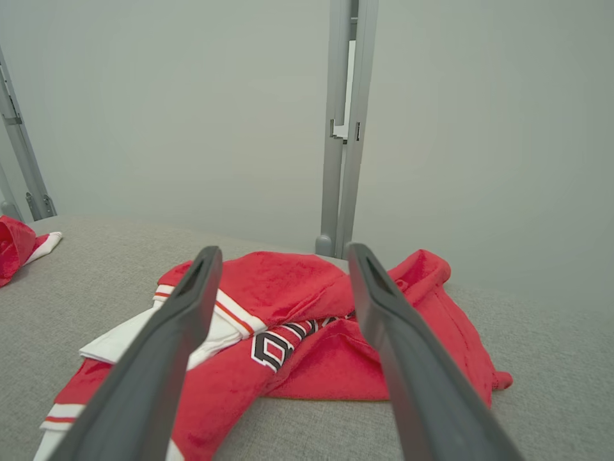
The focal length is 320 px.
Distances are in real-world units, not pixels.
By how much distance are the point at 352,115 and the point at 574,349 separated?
487 mm

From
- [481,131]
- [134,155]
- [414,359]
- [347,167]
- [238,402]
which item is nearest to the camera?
[414,359]

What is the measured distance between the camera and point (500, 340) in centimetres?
30.5

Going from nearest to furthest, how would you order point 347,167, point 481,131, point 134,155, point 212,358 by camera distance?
point 212,358, point 481,131, point 347,167, point 134,155

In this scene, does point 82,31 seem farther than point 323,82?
Yes

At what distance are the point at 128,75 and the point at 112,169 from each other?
0.284 meters

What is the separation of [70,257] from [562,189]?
78.9cm

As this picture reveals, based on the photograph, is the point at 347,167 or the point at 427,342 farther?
the point at 347,167

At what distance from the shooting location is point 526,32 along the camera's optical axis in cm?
50.3

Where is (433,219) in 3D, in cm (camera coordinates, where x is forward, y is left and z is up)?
(66.3, -25.2, 2.3)

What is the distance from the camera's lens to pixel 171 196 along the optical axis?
849mm

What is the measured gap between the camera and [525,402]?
0.804ft

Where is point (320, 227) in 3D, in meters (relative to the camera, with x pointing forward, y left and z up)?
(0.757, -0.030, 0.007)

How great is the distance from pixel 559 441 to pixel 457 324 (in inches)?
4.33

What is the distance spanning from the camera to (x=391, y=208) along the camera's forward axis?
0.678 m

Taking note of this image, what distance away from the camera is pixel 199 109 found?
717 mm

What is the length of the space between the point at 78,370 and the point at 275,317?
0.524ft

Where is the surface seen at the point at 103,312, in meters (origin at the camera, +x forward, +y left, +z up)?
(0.297, 0.205, -0.083)

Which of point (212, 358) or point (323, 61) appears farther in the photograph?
point (323, 61)

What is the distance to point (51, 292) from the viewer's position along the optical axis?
0.322m

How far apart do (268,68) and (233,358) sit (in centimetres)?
59.9

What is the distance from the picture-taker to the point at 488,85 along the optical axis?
0.544 metres

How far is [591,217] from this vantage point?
585mm
